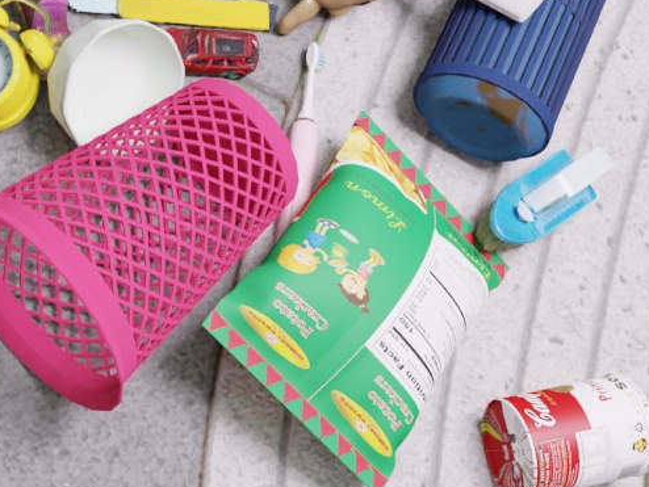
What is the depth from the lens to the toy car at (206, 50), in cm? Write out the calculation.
Edge pixels: (165, 29), (257, 36)
Physical size across the line of sight ≈ 8.1 cm
Apparent size = √((257 - 165)² + (36 - 29)²) = 92 px
Focal length ≈ 1210 px
Distance from the camera = focal length × physical size / apparent size = 1210 × 8.1 / 92 = 106.5 cm
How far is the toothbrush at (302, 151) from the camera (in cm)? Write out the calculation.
Edge pixels: (315, 41), (292, 222)
Physical size across the line of sight ≈ 15.9 cm
Apparent size = √((315 - 292)² + (222 - 41)²) = 182 px
Distance from the camera = focal length × physical size / apparent size = 1210 × 15.9 / 182 = 105.7 cm
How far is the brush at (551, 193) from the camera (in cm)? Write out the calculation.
Edge pixels: (479, 242), (608, 154)
Physical size across the line of sight ≈ 13.8 cm
Apparent size = √((608 - 479)² + (242 - 154)²) = 156 px
Distance from the camera = focal length × physical size / apparent size = 1210 × 13.8 / 156 = 107.0 cm
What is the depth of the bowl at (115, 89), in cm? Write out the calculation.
Edge pixels: (50, 110), (174, 39)
Physical size across the line of sight ≈ 11.7 cm
Apparent size = √((174 - 50)² + (110 - 39)²) = 143 px
Distance from the camera = focal length × physical size / apparent size = 1210 × 11.7 / 143 = 99.0 cm
